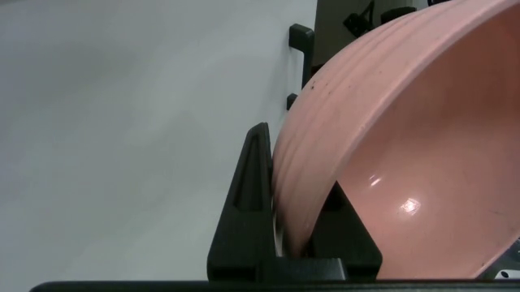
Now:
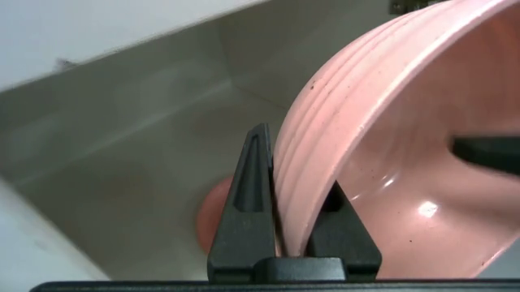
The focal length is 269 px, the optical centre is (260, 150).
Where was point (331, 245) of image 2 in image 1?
on the gripper
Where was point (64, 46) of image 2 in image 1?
out of view
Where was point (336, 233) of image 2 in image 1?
on the gripper
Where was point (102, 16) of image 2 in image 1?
out of view
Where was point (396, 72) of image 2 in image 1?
on the gripper
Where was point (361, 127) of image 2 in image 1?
on the gripper
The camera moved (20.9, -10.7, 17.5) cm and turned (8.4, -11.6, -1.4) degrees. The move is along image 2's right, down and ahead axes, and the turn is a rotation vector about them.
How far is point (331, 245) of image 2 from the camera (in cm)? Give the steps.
Same point in image 1: it moves with the camera, so can't triangulate
Depth ~ 7.0 cm
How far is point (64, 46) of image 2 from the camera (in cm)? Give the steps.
Same point in image 1: out of view, so can't triangulate
Depth ~ 9.0 cm
